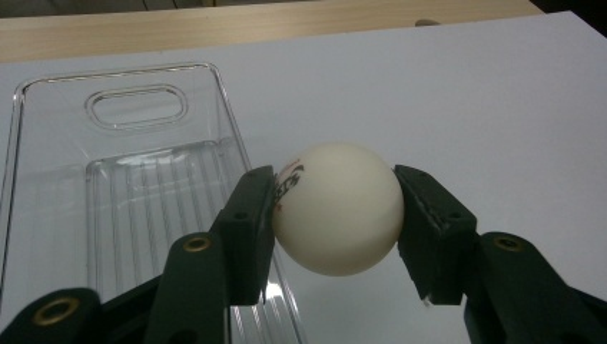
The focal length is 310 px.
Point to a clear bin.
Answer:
[108,178]

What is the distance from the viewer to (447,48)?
1.212 ft

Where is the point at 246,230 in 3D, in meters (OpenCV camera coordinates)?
(-0.013, 0.014, 0.074)

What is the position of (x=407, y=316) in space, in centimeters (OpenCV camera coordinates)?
(6.7, 9.2, 19.9)

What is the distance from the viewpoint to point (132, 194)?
21.4cm

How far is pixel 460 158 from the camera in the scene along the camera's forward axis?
0.278m

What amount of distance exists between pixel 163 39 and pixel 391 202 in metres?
0.347

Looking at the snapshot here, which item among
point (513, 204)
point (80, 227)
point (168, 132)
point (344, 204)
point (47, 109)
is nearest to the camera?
point (344, 204)

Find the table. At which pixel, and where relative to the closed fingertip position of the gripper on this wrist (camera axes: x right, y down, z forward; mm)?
[464,92], offset (162, -93, 216)

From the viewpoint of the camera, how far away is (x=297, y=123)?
0.886ft

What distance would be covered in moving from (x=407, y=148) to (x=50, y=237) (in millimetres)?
269

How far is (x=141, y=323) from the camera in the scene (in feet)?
0.201

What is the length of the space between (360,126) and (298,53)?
0.107m

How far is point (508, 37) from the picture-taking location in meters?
0.406

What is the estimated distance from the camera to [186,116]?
22.1 cm

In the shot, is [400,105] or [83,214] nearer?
[83,214]

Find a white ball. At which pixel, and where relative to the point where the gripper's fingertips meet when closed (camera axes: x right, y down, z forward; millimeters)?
(337, 208), offset (-2, 1, -44)

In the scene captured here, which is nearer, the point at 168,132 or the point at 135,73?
the point at 135,73

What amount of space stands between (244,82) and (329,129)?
92 mm

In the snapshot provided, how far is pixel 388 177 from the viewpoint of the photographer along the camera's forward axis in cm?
7.5
